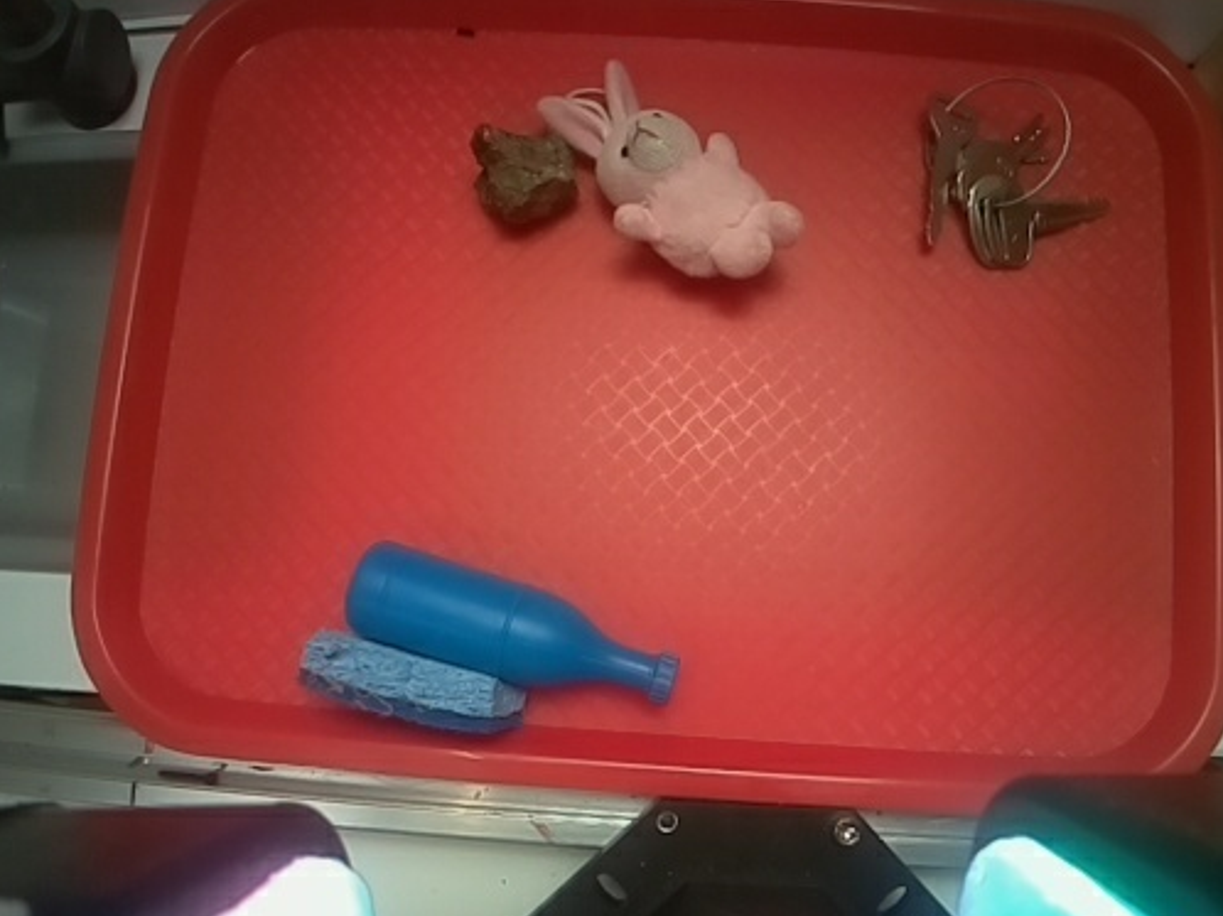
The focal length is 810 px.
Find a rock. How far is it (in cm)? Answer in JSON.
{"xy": [524, 173], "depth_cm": 27.9}
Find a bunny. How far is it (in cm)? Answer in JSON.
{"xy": [686, 187], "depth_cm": 27.1}
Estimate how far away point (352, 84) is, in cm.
30.9
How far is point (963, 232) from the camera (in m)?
0.301
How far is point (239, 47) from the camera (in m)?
0.310
